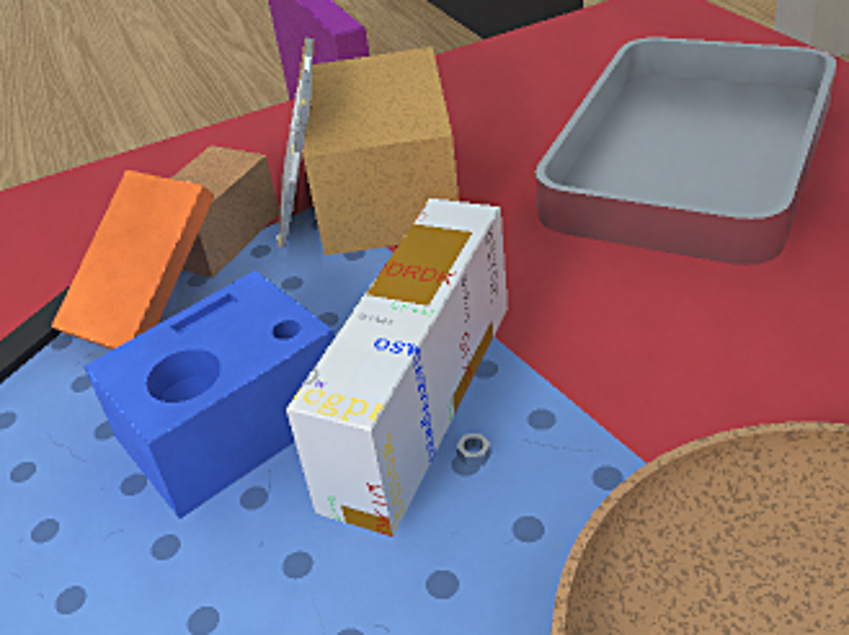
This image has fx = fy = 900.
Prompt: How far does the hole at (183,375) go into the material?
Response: about 16 mm

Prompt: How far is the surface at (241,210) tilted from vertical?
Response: about 0°

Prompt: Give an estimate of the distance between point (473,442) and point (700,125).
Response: about 301 mm

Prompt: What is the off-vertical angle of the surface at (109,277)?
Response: about 59°

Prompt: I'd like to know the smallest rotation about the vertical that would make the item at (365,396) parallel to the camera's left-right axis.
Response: about 68°

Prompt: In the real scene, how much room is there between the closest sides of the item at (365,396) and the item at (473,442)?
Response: about 10 mm

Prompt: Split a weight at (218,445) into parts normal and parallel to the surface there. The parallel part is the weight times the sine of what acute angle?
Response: about 90°

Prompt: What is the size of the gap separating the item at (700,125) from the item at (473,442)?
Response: about 162 mm

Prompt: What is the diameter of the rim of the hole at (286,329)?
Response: about 13 mm

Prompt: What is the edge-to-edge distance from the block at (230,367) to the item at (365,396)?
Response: about 14 mm

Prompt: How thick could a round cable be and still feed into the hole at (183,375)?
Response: about 33 mm

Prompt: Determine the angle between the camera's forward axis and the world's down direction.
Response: about 50°

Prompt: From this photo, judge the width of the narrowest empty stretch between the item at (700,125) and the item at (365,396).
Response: about 73 mm

